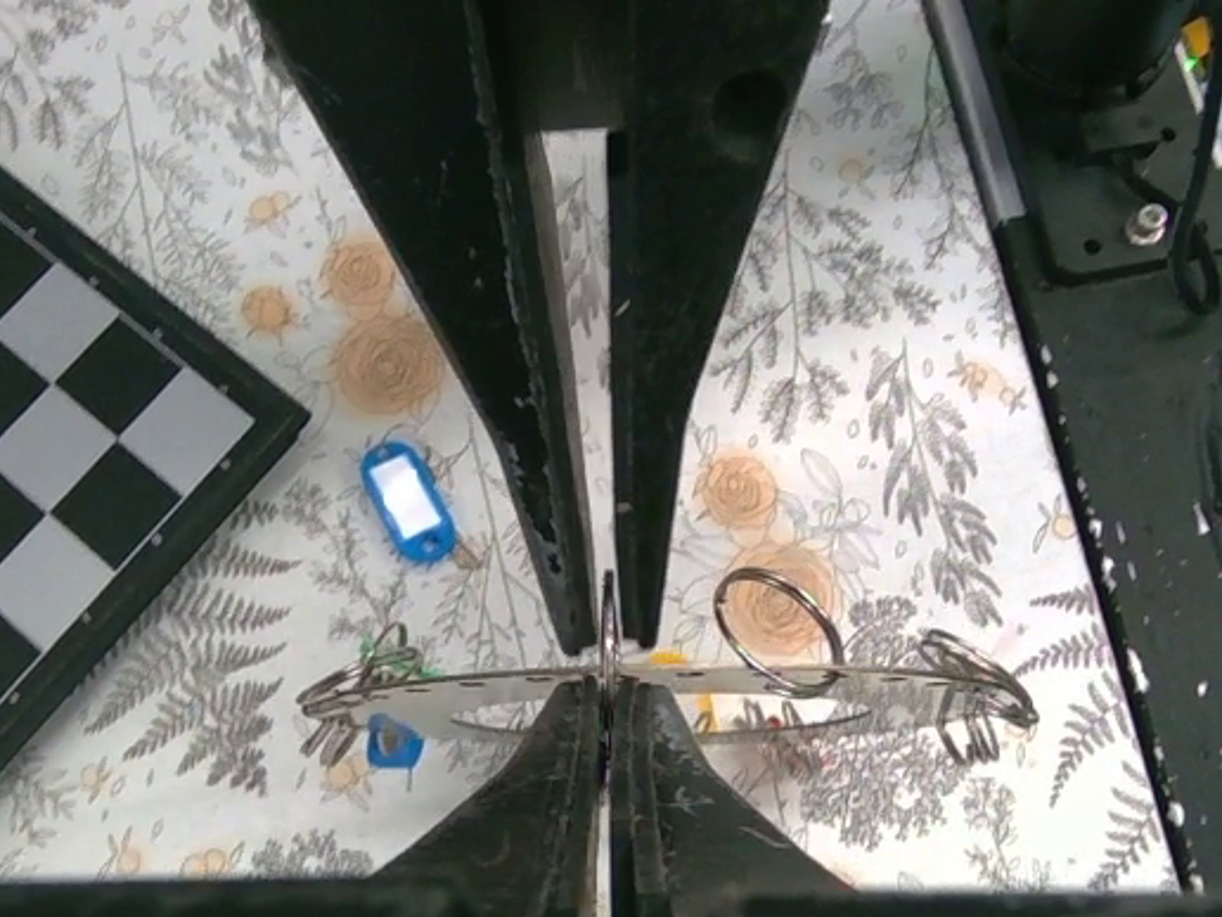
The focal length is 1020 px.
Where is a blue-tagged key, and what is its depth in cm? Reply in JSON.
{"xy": [396, 472], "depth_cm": 36.7}
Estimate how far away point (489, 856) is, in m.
0.081
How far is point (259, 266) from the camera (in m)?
0.402
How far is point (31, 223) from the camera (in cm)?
38.9
